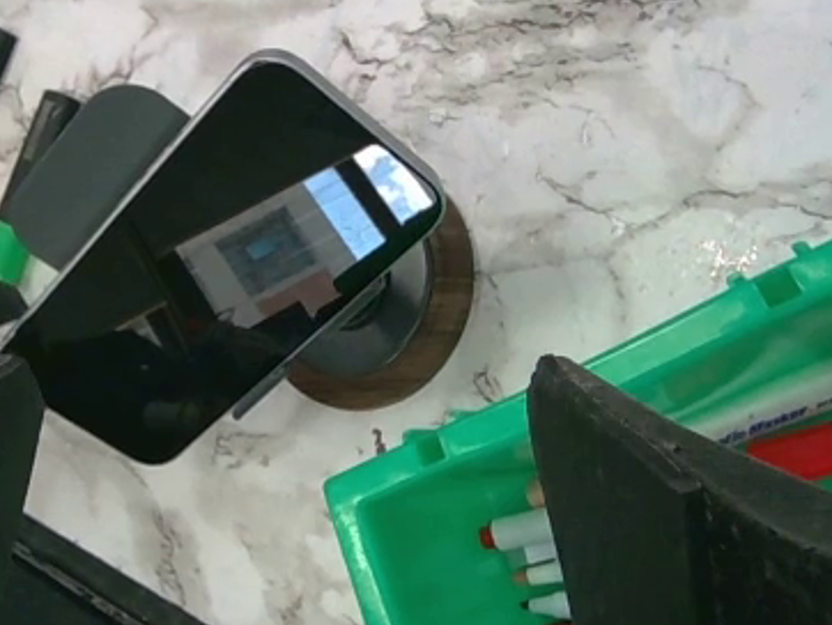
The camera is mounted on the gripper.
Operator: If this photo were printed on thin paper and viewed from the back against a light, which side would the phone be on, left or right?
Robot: Right
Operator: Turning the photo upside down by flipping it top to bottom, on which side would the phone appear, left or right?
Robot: Left
